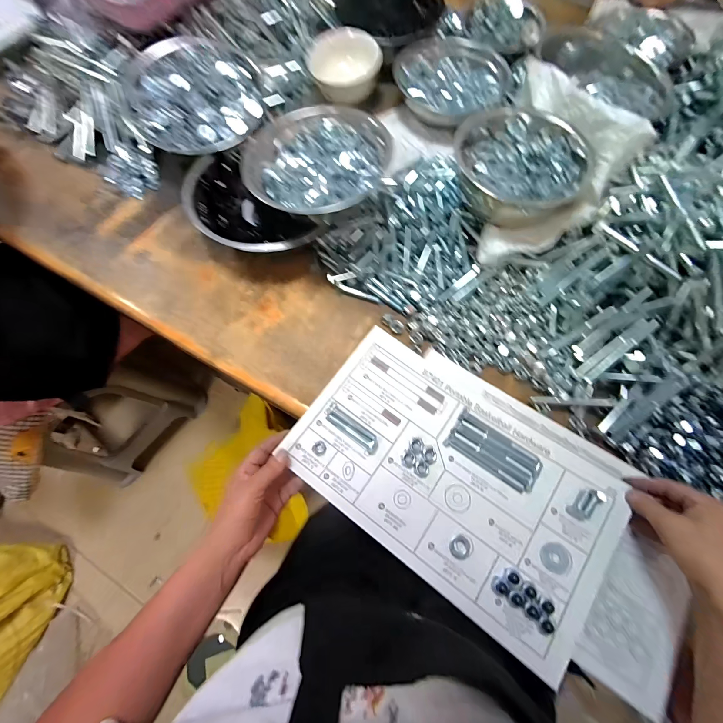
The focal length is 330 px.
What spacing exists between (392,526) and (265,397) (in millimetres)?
236

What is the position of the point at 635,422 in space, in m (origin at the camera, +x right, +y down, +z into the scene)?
(0.363, 0.081, 0.435)

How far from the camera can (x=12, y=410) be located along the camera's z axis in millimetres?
634

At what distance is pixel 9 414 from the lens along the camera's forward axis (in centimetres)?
63.8

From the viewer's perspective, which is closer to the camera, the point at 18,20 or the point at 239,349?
the point at 239,349

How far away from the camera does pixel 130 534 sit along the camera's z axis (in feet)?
3.695

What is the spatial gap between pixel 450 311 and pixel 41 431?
0.948m

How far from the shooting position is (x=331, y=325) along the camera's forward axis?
20.22 inches

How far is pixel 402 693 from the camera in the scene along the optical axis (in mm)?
220

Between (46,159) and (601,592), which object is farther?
(46,159)

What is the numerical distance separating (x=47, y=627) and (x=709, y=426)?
1.649 meters

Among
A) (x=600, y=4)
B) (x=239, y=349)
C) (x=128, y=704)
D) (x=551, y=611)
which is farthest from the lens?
(x=600, y=4)

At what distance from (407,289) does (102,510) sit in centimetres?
129.0

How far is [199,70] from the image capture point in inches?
23.93

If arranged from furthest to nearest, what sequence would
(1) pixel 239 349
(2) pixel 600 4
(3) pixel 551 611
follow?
(2) pixel 600 4
(1) pixel 239 349
(3) pixel 551 611

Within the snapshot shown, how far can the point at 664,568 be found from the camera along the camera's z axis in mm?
364

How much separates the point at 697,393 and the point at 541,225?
0.966 feet

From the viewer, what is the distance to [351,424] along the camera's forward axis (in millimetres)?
425

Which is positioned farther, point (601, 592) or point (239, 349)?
point (239, 349)

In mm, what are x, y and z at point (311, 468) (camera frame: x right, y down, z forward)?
(-62, 132, 406)

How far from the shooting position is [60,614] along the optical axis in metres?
1.001

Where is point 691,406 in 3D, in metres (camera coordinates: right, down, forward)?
(0.427, 0.059, 0.425)

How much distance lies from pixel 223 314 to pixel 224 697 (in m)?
0.441
